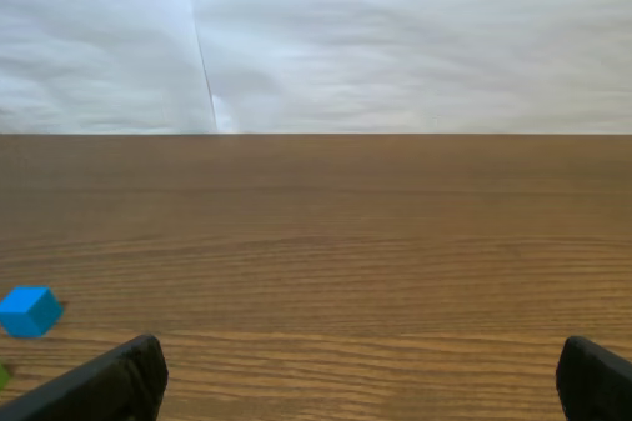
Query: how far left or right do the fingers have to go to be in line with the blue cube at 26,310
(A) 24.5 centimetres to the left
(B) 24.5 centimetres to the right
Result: A
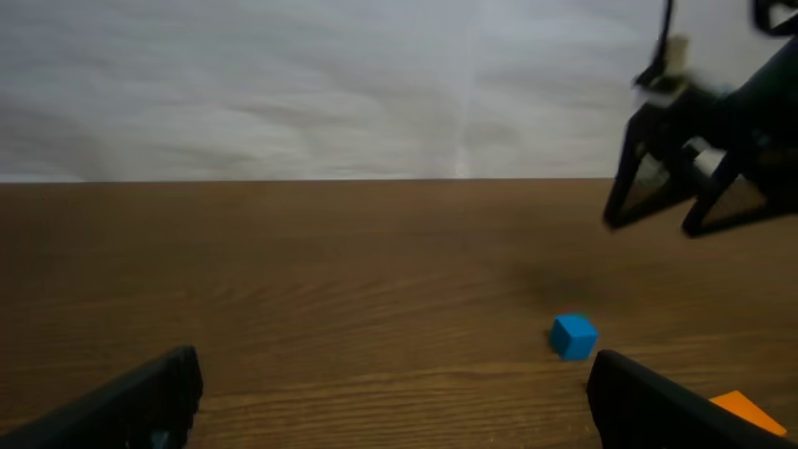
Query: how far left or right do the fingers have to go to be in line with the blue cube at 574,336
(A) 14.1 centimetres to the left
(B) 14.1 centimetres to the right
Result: B
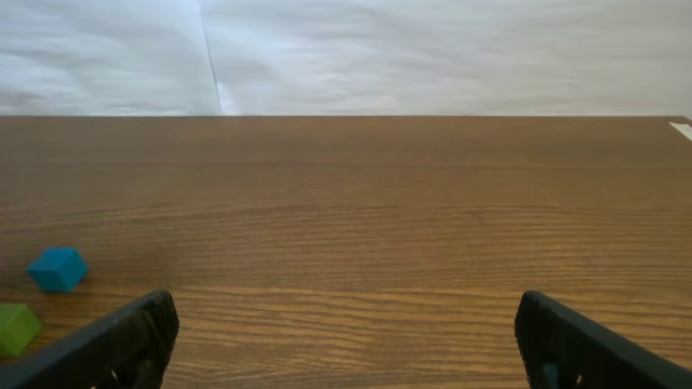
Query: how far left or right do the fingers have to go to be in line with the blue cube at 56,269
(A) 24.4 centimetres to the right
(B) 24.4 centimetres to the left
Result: B
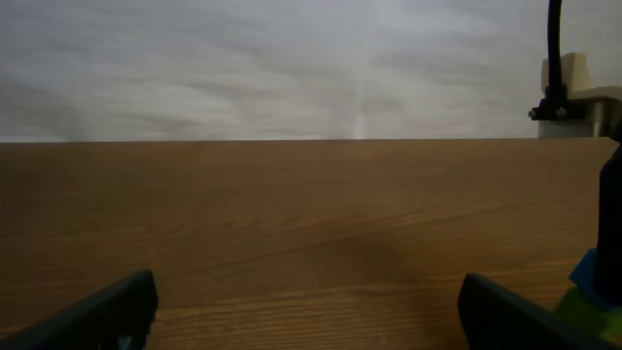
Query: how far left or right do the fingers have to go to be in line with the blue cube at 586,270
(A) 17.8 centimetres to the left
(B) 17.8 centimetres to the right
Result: B
